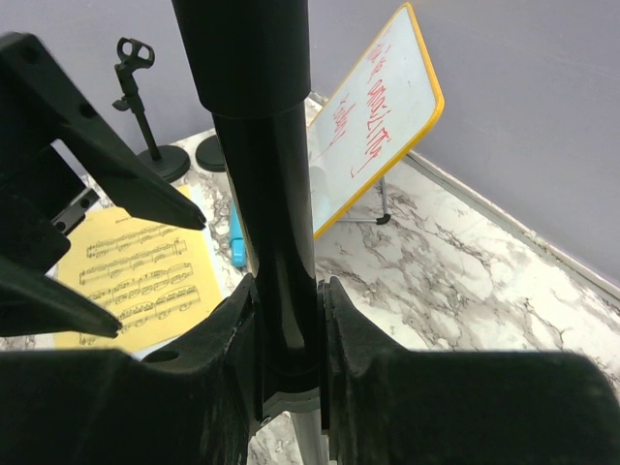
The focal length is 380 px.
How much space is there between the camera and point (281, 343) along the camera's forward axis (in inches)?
4.56

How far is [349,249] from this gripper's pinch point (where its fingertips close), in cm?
40.8

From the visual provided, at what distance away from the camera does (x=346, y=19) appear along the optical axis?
71.4 centimetres

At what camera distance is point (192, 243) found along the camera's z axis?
57.5 centimetres

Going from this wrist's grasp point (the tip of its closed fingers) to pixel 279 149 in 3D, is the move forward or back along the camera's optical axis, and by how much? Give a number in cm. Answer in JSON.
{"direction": "back", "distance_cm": 7.4}

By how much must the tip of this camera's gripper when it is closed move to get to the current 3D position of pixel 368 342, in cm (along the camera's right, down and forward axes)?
(1.8, 0.4, -6.7)

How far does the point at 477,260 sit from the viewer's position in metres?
0.529

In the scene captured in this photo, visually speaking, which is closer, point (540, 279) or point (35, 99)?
point (35, 99)

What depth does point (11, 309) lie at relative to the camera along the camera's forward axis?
0.576 feet

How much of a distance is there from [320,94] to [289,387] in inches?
34.12

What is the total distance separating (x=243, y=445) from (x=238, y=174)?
0.065m

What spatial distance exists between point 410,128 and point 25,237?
0.319 m

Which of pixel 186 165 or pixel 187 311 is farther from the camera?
pixel 186 165

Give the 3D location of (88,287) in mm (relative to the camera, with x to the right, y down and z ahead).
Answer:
(-314, 73, 527)

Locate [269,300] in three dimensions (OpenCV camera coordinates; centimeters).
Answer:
(-1.2, 1.9, 10.8)

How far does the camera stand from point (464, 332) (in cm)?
45.4

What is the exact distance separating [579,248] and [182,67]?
2.476 ft

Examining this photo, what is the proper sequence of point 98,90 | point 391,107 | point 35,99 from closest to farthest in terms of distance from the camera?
1. point 35,99
2. point 391,107
3. point 98,90

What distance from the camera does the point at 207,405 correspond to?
62 mm

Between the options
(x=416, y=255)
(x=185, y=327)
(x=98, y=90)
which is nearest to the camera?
(x=185, y=327)

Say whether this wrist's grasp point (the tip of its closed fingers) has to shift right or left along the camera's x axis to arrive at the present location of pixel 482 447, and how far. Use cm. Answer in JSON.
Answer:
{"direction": "right", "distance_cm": 1.9}

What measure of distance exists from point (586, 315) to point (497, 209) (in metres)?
0.197

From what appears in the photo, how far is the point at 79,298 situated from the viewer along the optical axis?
0.531 feet

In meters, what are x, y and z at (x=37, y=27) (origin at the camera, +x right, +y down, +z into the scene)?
(-0.434, -0.327, 0.592)

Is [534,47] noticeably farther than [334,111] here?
No

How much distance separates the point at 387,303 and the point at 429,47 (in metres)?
0.394

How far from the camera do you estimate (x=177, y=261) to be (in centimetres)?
55.3
